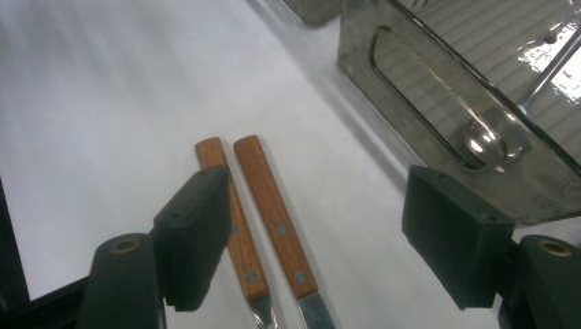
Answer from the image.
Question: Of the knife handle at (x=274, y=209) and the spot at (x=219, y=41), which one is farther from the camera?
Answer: The spot at (x=219, y=41)

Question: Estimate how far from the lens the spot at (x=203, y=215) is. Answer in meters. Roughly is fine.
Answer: 0.07 m

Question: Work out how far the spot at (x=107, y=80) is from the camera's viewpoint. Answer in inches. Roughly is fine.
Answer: 9 in

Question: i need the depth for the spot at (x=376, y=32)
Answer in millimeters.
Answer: 152 mm

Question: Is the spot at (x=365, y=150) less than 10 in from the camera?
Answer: Yes

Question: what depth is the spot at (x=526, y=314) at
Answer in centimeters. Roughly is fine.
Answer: 6 cm

